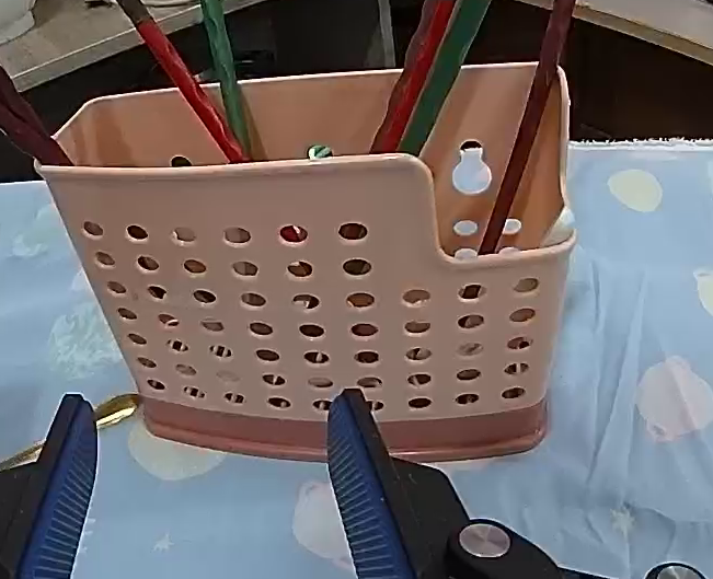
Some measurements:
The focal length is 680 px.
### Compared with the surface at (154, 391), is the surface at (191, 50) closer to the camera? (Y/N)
N

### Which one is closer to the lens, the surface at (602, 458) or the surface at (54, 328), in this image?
the surface at (602, 458)

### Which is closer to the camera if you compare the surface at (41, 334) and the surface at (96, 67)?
the surface at (41, 334)

